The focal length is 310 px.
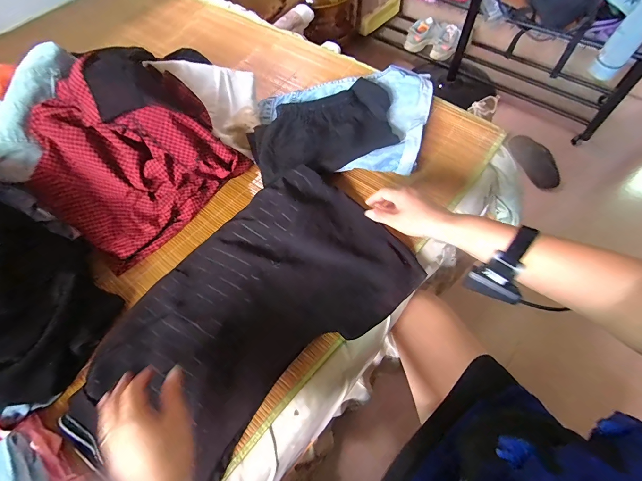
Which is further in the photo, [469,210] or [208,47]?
[208,47]

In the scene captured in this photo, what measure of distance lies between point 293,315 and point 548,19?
1414mm

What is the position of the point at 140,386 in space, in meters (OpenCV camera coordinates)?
(-0.195, 0.158, 0.340)

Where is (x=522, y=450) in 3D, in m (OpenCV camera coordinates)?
(0.170, 0.177, 0.265)

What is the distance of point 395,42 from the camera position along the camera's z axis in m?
1.661

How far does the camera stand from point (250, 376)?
44.1 centimetres

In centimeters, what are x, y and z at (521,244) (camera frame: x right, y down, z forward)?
(23.9, 0.5, 37.4)

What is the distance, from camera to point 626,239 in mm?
1561

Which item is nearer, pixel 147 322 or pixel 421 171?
pixel 147 322

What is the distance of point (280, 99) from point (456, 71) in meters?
1.109

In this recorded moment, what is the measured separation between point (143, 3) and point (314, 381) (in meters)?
1.184

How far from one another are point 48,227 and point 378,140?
0.589m

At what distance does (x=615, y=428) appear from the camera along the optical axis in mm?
229

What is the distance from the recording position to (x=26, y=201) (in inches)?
20.61

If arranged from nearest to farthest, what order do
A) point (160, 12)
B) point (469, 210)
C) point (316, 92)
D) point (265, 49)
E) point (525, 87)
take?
point (469, 210)
point (316, 92)
point (265, 49)
point (160, 12)
point (525, 87)

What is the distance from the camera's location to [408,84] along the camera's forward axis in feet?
2.154

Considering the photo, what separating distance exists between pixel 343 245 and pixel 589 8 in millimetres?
1284

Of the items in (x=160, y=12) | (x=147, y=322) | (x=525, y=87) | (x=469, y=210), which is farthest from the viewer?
(x=525, y=87)

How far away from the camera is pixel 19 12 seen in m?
1.088

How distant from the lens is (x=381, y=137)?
1.895ft

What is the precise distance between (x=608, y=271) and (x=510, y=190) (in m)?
0.361

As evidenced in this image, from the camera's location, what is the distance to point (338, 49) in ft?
2.561

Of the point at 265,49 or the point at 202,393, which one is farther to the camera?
the point at 265,49
